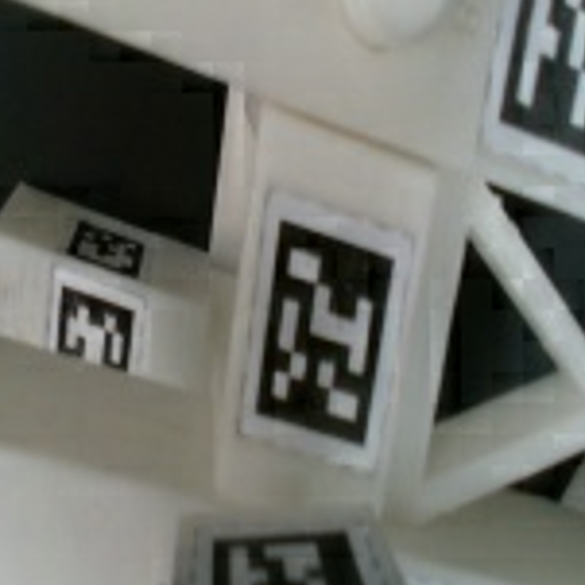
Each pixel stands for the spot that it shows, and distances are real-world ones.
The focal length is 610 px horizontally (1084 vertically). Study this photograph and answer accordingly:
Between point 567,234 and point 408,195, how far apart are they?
13.8 cm

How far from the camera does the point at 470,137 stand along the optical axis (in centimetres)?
11.3

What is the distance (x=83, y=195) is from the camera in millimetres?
215

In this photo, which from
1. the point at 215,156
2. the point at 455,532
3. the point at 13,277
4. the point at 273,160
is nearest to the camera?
the point at 273,160

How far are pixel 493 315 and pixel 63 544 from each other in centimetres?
16.3

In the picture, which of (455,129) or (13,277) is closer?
(455,129)

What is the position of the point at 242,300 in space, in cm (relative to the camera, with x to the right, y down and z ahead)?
(-0.9, 0.1, 11.4)

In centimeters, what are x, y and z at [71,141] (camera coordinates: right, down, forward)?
(-7.7, -3.0, 20.9)

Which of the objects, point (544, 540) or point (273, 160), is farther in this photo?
point (544, 540)

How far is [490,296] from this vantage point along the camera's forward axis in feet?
0.742

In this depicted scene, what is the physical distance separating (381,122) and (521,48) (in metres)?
0.025

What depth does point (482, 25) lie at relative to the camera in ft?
0.362

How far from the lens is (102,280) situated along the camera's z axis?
19.2 cm

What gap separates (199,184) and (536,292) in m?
0.123

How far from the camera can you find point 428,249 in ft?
0.411

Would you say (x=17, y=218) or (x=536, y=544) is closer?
(x=536, y=544)

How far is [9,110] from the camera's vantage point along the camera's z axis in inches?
8.03

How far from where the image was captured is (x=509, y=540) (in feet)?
0.474

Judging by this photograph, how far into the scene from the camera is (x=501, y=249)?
13.0cm

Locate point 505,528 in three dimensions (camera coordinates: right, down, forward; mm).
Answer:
(50, 31, 148)

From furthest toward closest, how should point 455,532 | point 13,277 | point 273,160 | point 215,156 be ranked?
point 215,156 → point 13,277 → point 455,532 → point 273,160
